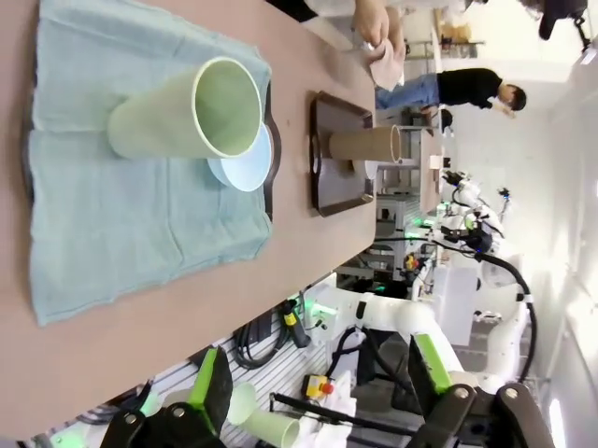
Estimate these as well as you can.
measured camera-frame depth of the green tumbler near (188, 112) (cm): 22.6
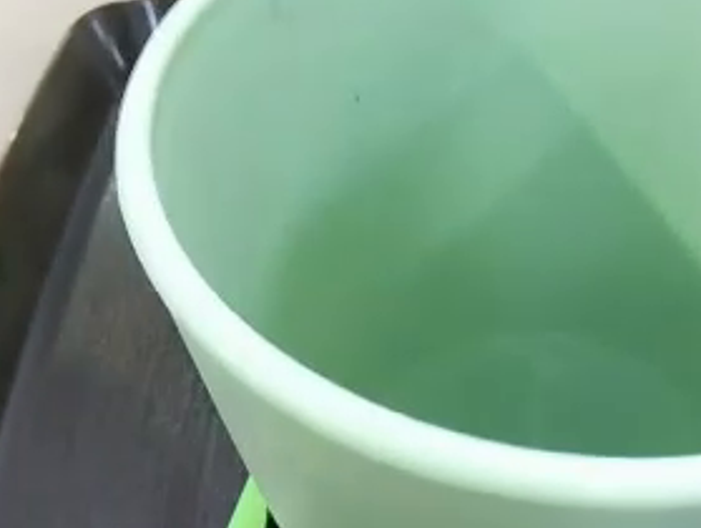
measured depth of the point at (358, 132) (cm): 12.5
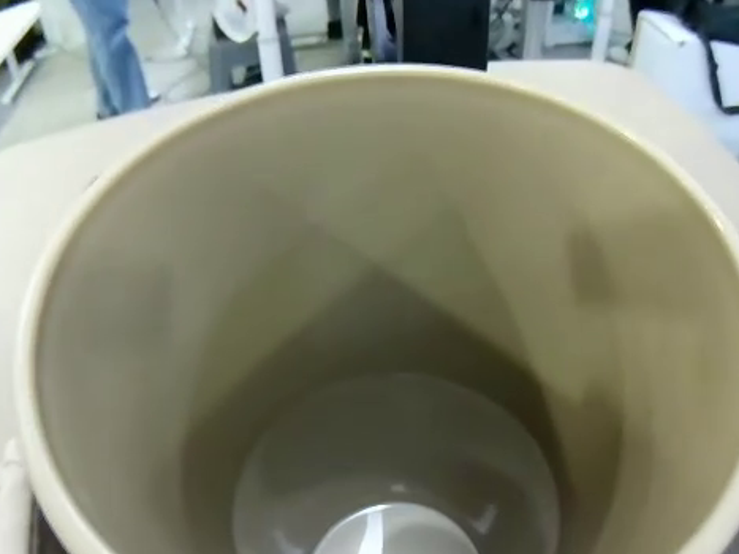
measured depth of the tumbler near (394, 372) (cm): 17.7
